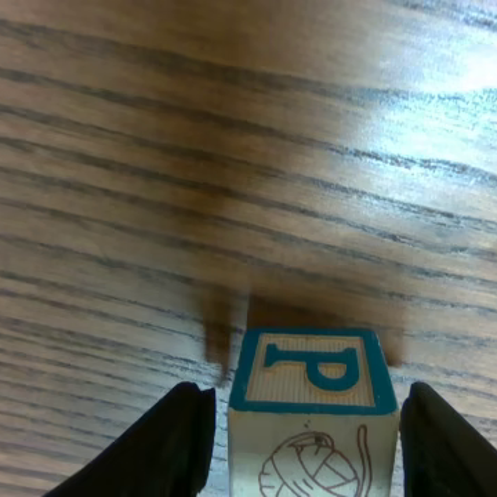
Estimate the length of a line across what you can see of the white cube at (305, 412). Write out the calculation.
Real size ≈ 2.9 cm
Opposite edges: (229, 412), (396, 412)
Size in the image = 396 − 229 = 167 px
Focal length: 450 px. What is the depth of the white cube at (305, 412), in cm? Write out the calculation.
Depth = focal length × real size ÷ size in the image = 450 × 2.9 ÷ 167 = 7.8 cm
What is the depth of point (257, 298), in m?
0.100
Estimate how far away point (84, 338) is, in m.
0.105
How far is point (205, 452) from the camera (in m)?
0.097
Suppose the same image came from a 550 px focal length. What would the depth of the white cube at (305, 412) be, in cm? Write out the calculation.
Depth = focal length × real size ÷ size in the image = 550 × 2.9 ÷ 167 = 9.6 cm
